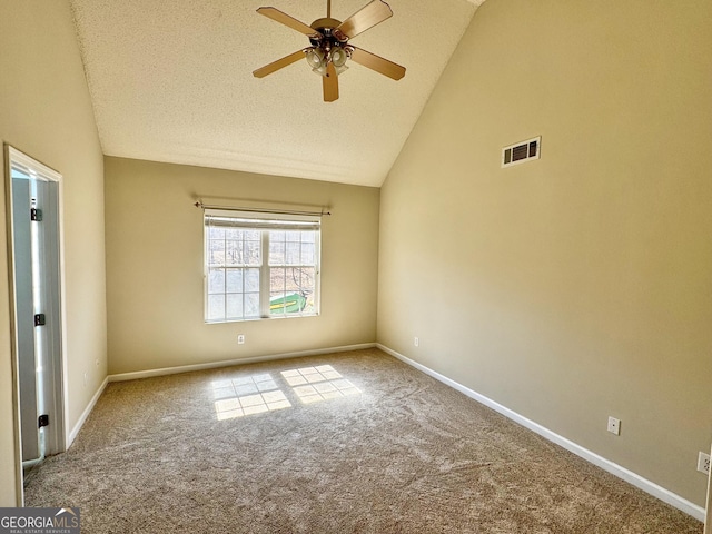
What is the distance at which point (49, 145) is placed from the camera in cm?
223

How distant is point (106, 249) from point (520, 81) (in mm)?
4435

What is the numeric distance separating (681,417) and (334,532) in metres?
2.14

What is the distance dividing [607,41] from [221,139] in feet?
11.7

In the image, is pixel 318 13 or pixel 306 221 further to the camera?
pixel 306 221

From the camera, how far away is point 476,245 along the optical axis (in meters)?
3.47

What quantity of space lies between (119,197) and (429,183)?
11.5ft

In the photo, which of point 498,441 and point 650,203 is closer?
point 650,203

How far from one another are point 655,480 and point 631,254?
1438mm

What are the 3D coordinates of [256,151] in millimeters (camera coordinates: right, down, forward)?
(-1193, -1380, 4105)

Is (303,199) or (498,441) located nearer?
(498,441)

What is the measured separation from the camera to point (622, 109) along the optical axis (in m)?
2.28

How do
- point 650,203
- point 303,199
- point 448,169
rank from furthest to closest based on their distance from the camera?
point 303,199
point 448,169
point 650,203

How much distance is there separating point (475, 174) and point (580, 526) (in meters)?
2.84

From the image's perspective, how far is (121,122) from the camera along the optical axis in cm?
342

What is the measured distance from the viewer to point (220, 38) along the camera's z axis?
2.90 metres

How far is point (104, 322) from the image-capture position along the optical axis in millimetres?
3674

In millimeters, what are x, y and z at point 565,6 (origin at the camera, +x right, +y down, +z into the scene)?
(1595, -1984, 2605)

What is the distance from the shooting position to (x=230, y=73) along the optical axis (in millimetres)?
3188

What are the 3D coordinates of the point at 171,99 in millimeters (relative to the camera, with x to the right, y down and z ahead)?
(-1774, -1613, 3301)

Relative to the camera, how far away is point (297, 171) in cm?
455

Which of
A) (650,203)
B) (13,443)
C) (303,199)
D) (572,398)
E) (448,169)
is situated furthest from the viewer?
(303,199)

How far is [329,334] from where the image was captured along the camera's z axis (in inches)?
199
